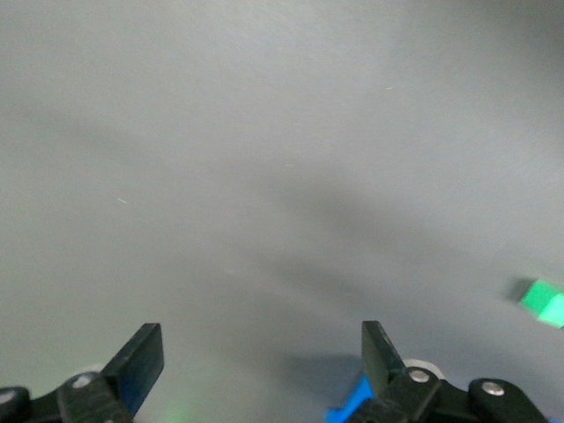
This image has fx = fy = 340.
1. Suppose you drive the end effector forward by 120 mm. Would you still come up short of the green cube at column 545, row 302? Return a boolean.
True
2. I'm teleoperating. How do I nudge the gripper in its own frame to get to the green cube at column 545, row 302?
326 mm to the right, 65 mm down, 243 mm forward
